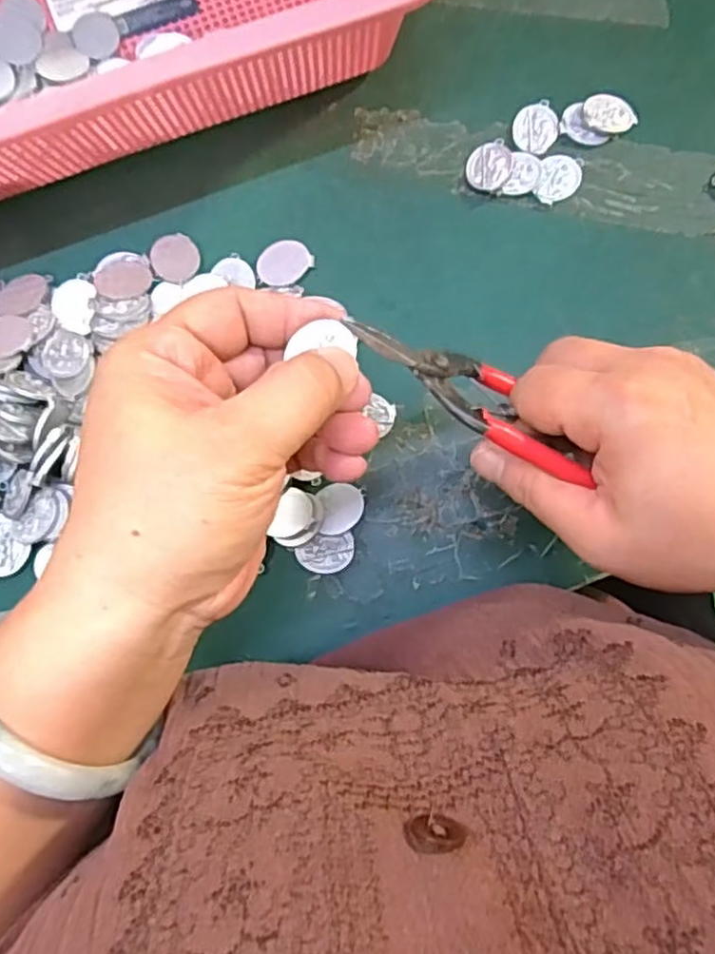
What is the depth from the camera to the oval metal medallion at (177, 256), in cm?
31.8
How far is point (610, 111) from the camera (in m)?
0.33
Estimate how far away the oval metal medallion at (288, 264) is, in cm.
31.9
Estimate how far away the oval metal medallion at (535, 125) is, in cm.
32.8
